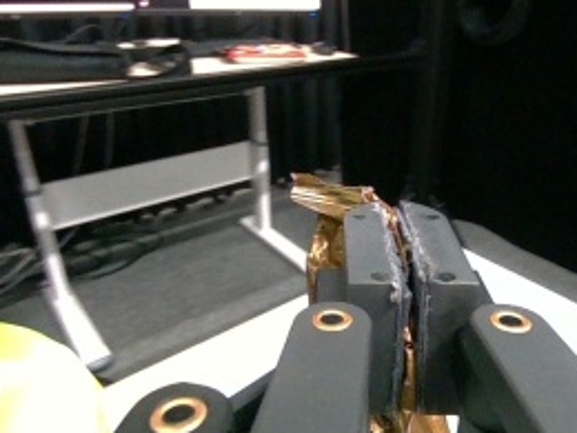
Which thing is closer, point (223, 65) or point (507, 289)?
point (507, 289)

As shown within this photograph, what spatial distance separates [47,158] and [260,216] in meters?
0.751

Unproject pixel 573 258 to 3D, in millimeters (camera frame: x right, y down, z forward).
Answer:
(815, 121, 1287)

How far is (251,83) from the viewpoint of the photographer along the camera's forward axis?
1142mm

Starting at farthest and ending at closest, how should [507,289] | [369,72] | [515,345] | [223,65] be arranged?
[369,72]
[223,65]
[507,289]
[515,345]

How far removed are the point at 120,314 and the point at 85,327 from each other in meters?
0.137

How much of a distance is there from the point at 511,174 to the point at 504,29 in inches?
16.22

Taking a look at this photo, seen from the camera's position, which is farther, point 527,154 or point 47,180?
point 47,180

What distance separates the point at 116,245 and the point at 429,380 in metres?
1.969

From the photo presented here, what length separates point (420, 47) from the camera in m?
1.396

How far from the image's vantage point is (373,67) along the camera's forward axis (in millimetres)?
1345

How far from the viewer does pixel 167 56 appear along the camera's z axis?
46.39 inches

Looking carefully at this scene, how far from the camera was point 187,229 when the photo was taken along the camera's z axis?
2.056 m

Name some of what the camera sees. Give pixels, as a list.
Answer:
- crinkled gold foil (329,207)
- bag (327,245)

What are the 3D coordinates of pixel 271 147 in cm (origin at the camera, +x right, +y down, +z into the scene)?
(-7.1, -32.1, 228.0)

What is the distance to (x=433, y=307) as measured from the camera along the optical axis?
77mm

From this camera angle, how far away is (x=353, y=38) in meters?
1.354

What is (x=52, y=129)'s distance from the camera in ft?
5.371
